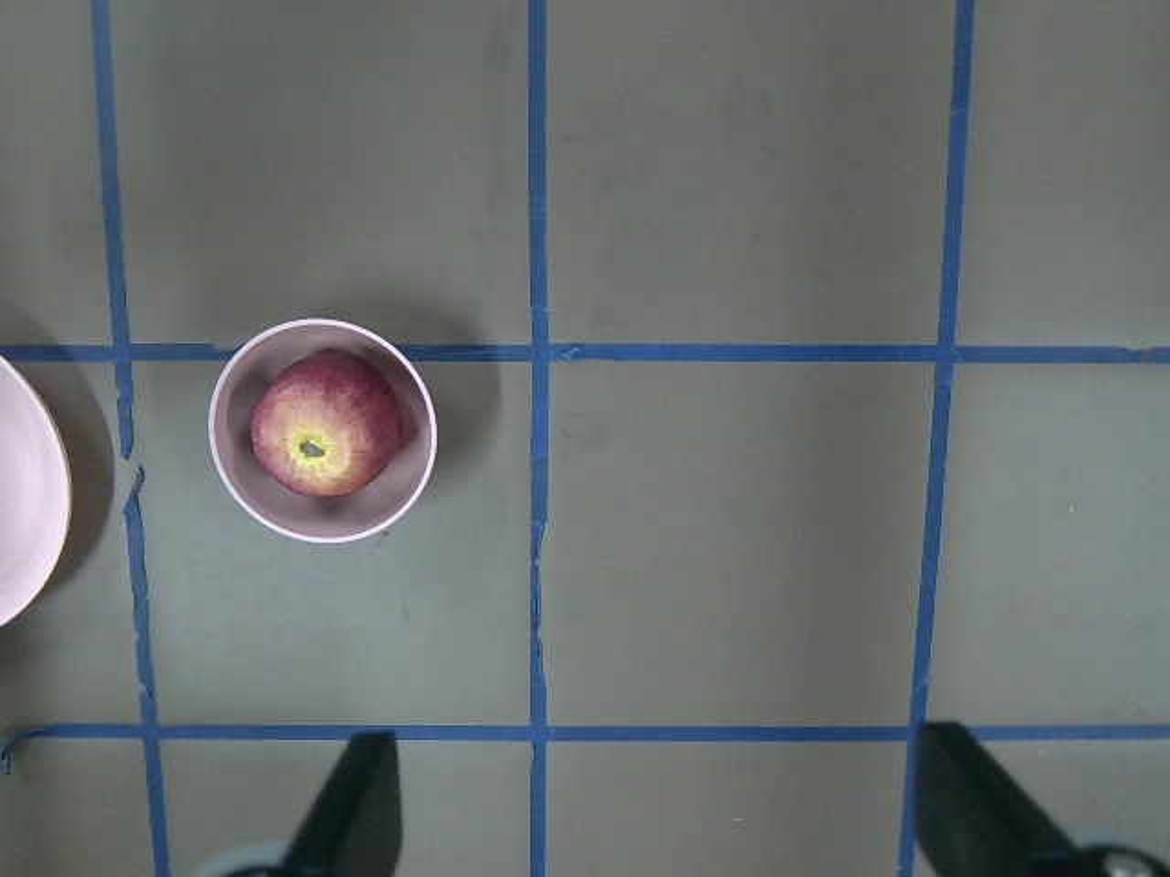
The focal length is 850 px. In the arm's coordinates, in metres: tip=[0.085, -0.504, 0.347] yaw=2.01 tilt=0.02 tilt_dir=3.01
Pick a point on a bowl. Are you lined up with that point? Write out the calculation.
Bowl: pixel (311, 519)
Spot straight below the gripper: (608, 484)
Offset right in the image ≈ -0.168 m
Offset up in the image ≈ -0.012 m
Image right, in the arm's axes = (cos(yaw), sin(yaw)) = (cos(2.01), sin(2.01)) = (-0.425, 0.905)
Image up, in the arm's axes = (-sin(yaw), cos(yaw)) = (-0.905, -0.425)
Move = offset right × image right + offset up × image up = -0.168 × (-0.425, 0.905) + (-0.012) × (-0.905, -0.425) = (0.082, -0.147) m
Target = tip + move = (0.085, -0.504) + (0.082, -0.147) = (0.167, -0.651) m
Distance to move = √(0.082² + (-0.147)²) = 0.168 m
Lined up (within 0.02 m)? 0.168 ≥ 0.02, so no
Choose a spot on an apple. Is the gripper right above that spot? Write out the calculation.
Apple: pixel (326, 415)
Spot straight below the gripper: (608, 484)
Offset right in the image ≈ -0.148 m
Offset up in the image ≈ 0.049 m
Image right, in the arm's axes = (cos(yaw), sin(yaw)) = (cos(2.01), sin(2.01)) = (-0.425, 0.905)
Image up, in the arm's axes = (-sin(yaw), cos(yaw)) = (-0.905, -0.425)
Move = offset right × image right + offset up × image up = -0.148 × (-0.425, 0.905) + 0.049 × (-0.905, -0.425) = (0.019, -0.155) m
Target = tip + move = (0.085, -0.504) + (0.019, -0.155) = (0.104, -0.659) m
Distance to move = √(0.019² + (-0.155)²) = 0.156 m
Lined up (within 0.02 m)? 0.156 ≥ 0.02, so no
